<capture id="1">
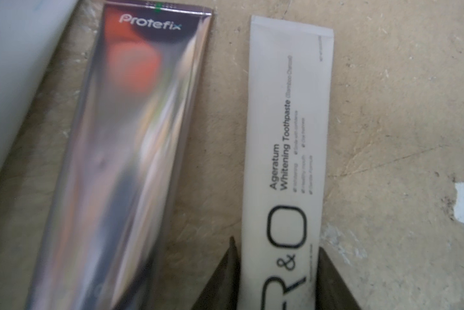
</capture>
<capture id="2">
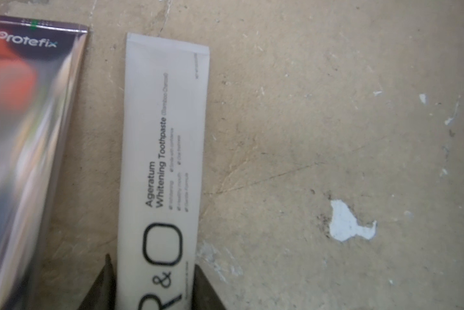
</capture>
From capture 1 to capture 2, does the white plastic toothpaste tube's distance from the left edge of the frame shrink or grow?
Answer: shrink
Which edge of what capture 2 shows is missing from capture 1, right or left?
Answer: right
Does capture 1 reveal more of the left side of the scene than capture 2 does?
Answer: yes
